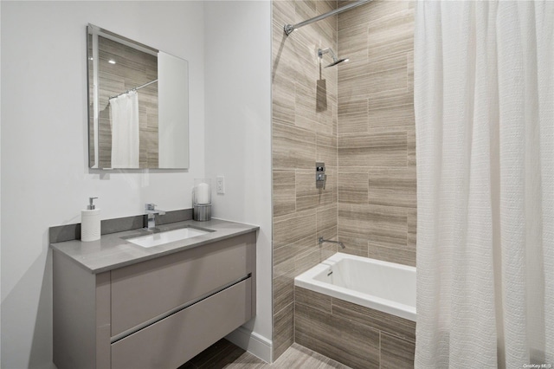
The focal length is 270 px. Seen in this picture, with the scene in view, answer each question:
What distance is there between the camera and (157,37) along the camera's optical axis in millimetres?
1851

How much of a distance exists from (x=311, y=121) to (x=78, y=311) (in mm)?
1765

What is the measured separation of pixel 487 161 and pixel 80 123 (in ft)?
6.61

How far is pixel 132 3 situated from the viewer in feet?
5.59

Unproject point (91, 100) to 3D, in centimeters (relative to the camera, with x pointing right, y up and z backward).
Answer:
(-103, 47, -152)

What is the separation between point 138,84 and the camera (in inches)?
68.9

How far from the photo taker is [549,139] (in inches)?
43.1

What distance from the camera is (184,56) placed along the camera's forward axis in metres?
2.01

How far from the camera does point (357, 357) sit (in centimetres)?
166

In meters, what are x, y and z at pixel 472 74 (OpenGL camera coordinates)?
(0.91, 0.51, -1.28)

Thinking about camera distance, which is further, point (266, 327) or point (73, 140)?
point (266, 327)

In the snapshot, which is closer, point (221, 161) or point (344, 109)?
point (221, 161)

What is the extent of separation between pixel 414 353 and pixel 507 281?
0.63 metres

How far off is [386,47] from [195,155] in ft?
5.69

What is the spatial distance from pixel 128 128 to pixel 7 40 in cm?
63

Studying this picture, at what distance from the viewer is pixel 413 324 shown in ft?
4.81

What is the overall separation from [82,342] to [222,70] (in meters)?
1.76

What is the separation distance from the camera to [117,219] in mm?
1635

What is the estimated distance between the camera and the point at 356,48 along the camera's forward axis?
2.35 meters

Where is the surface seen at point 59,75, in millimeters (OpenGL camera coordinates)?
(-1121, 559, -1415)

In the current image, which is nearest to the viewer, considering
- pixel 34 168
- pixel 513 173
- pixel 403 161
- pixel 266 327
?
pixel 513 173

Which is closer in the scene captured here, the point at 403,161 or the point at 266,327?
the point at 266,327

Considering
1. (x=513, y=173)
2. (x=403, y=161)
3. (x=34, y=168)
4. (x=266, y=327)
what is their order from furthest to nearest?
(x=403, y=161)
(x=266, y=327)
(x=34, y=168)
(x=513, y=173)
